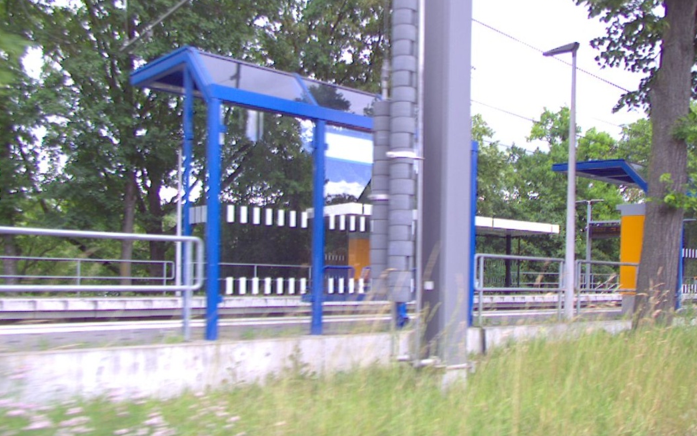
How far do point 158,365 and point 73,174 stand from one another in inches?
495

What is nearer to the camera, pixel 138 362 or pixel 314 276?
pixel 138 362

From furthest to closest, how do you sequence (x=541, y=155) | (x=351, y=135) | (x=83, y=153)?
(x=541, y=155)
(x=83, y=153)
(x=351, y=135)

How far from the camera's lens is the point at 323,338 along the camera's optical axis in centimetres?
657

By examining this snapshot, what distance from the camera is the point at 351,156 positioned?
23.8 ft

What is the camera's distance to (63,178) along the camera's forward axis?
16.4 m

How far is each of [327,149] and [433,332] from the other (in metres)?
2.28

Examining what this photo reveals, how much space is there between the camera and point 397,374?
6.47 metres

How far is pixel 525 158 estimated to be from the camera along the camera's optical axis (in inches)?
1743

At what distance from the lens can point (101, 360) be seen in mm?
5165

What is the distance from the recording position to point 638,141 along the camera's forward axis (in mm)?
47031

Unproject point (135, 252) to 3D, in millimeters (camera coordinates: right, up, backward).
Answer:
(-9223, -1446, -28901)

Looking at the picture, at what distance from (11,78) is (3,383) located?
2.52 m

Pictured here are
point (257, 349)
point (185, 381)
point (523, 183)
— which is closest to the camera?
point (185, 381)

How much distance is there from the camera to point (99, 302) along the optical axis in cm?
1404

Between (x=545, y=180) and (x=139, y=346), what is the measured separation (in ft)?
129

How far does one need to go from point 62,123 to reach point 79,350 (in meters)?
13.5

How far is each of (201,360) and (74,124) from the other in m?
12.4

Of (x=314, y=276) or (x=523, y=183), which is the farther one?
(x=523, y=183)

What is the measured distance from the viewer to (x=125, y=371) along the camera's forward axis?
5313 millimetres

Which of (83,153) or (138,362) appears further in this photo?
(83,153)

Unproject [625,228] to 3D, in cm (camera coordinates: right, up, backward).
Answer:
(496, -19, -1175)

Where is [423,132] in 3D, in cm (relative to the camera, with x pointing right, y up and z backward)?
(69, 74, -608)
